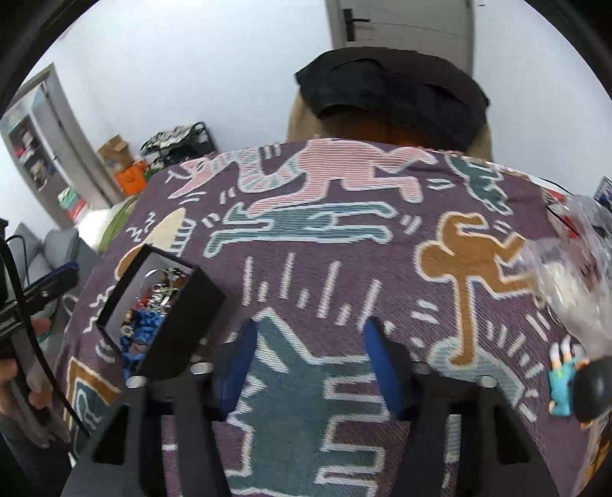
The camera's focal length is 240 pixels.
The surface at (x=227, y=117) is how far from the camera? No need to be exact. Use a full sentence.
By my estimate, the surface at (x=227, y=117) is 57 inches from the camera.
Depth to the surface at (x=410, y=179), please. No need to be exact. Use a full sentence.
In camera coordinates, the surface at (x=410, y=179) has a depth of 12 inches.
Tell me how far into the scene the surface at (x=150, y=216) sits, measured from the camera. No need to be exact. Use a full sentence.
The camera's distance to the surface at (x=150, y=216) comes out to 14 inches.
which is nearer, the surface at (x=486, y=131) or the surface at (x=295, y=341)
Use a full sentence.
In the comparison between the surface at (x=486, y=131) and the surface at (x=295, y=341), the closer to the camera is the surface at (x=295, y=341).
